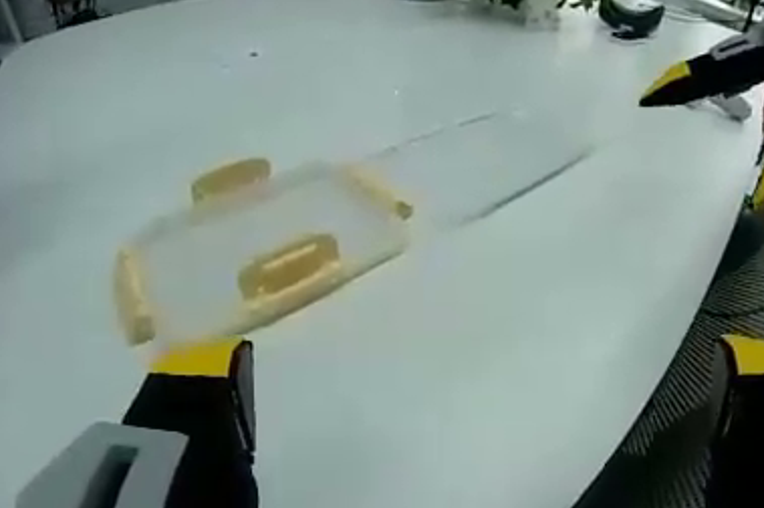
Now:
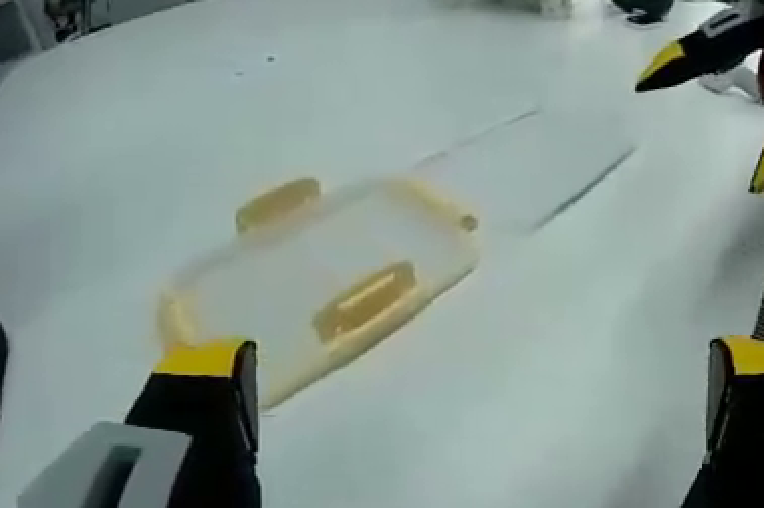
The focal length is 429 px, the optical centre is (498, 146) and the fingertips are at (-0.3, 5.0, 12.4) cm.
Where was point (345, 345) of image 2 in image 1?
[267, 306]
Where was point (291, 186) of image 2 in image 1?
[243, 164]
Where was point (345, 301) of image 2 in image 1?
[268, 263]
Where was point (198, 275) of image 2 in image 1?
[154, 238]
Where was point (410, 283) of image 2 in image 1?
[332, 256]
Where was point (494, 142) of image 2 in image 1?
[448, 140]
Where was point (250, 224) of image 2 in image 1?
[206, 194]
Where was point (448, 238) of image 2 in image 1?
[381, 223]
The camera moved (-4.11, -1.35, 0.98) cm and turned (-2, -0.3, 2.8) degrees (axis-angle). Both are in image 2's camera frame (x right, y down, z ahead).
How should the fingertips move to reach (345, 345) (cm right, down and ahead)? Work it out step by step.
Same point in image 1: (267, 306)
Lens distortion: too large to triangulate
Depth by eye ≈ 18.0 cm
Right of the camera ≈ -7.3 cm
Down from the camera ≈ 9.6 cm
From the fingertips = (right, down, depth) − fingertips = (-7.3, 9.6, 18.0) − (-0.3, 5.0, 12.4) = (-7.0, 4.6, 5.6) cm
Between the fingers? no
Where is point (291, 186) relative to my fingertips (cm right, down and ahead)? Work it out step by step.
Same point in image 1: (243, 164)
Lens distortion: too large to triangulate
Depth by eye ≈ 24.0 cm
Right of the camera ≈ -12.7 cm
Down from the camera ≈ 2.5 cm
From the fingertips = (right, down, depth) − fingertips = (-12.7, 2.5, 24.0) − (-0.3, 5.0, 12.4) = (-12.4, -2.5, 11.6) cm
Between the fingers? no
